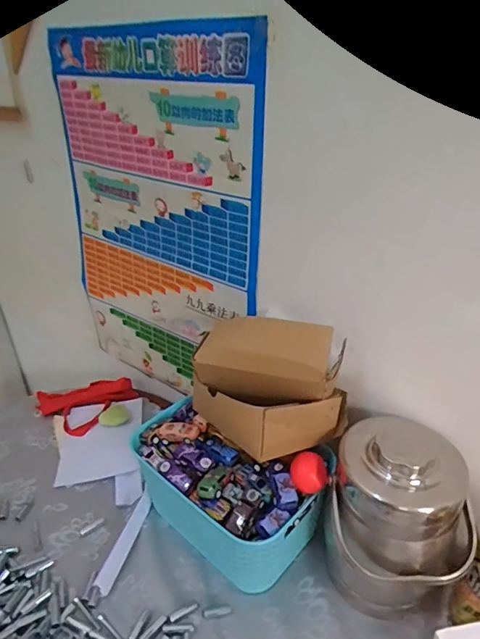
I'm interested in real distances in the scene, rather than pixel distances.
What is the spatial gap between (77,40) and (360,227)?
0.547 metres

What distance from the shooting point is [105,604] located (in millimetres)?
586

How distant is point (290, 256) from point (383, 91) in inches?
9.74

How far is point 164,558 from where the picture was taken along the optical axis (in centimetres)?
64.3

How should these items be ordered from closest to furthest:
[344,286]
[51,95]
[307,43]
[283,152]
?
1. [307,43]
2. [283,152]
3. [344,286]
4. [51,95]

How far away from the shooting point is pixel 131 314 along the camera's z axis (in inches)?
36.58

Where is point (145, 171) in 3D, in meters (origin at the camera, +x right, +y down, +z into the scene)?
(-0.158, -0.248, 0.732)

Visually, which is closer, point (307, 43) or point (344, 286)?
point (307, 43)

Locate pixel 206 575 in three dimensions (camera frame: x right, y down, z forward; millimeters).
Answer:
(-48, 361, 617)

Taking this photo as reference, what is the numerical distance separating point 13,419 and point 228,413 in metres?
0.505

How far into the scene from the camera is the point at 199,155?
0.640 m

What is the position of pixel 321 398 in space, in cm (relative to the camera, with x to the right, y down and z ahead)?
(10.4, 10.1, 56.0)

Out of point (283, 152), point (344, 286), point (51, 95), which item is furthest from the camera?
point (51, 95)

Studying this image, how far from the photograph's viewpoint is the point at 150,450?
0.659m

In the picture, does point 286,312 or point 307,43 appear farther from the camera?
point 286,312

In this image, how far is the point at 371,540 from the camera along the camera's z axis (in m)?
0.529

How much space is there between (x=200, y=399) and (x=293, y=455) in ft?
0.543

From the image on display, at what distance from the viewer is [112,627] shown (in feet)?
1.843

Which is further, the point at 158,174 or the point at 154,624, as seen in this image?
the point at 158,174

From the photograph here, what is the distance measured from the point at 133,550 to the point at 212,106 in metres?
0.648

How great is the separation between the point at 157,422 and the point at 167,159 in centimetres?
41.7

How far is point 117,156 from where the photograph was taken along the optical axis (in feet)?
2.455

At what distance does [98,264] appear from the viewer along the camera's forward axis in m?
0.923
